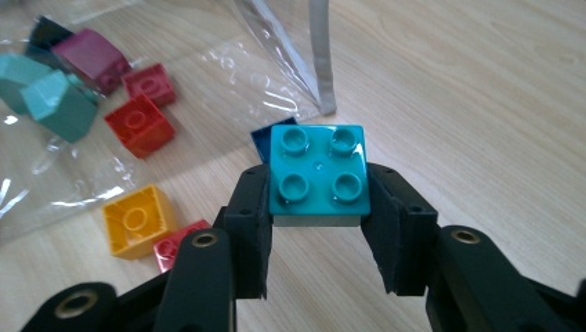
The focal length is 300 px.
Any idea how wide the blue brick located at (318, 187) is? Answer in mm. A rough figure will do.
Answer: ~32 millimeters
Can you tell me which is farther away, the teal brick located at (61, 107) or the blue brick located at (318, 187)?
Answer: the teal brick
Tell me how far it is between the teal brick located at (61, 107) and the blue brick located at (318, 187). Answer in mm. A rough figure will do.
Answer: ~195 millimeters
